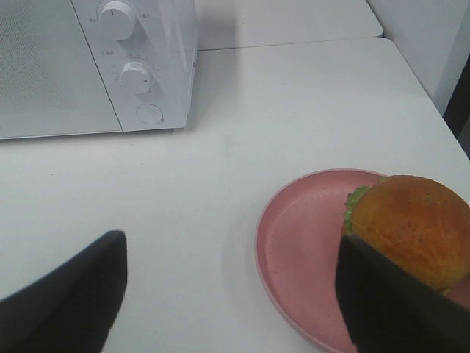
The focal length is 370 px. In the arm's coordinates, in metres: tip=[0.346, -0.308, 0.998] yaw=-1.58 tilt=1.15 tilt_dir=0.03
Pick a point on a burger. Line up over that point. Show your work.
Burger: pixel (415, 223)
Spot straight below the gripper: below the picture
Error right in the picture ~ 0.131 m
Error up in the picture ~ 0.103 m
Picture right, in the arm's axes = (cos(yaw), sin(yaw)) = (cos(-1.58), sin(-1.58)) = (-0.009, -1.000)
Picture up, in the arm's axes = (-sin(yaw), cos(yaw)) = (1.000, -0.009)
Move = error right * picture right + error up * picture up = 0.131 * (-0.009, -1.000) + 0.103 * (1.000, -0.009) = (0.102, -0.132) m
New position = tip + move = (0.346, -0.308) + (0.102, -0.132) = (0.448, -0.440) m
Length of the move = sqrt(0.102**2 + (-0.132)**2) = 0.167 m
Lined up before moving (within 0.02 m)? 0.167 >= 0.02, so no
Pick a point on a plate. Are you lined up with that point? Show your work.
Plate: pixel (294, 249)
Spot straight below the gripper: below the picture
Error right in the picture ~ 0.050 m
Error up in the picture ~ 0.147 m
Picture right, in the arm's axes = (cos(yaw), sin(yaw)) = (cos(-1.58), sin(-1.58)) = (-0.009, -1.000)
Picture up, in the arm's axes = (-sin(yaw), cos(yaw)) = (1.000, -0.009)
Move = error right * picture right + error up * picture up = 0.050 * (-0.009, -1.000) + 0.147 * (1.000, -0.009) = (0.147, -0.051) m
New position = tip + move = (0.346, -0.308) + (0.147, -0.051) = (0.493, -0.359) m
Length of the move = sqrt(0.147**2 + (-0.051)**2) = 0.156 m
Lined up (within 0.02 m)? 0.156 >= 0.02, so no
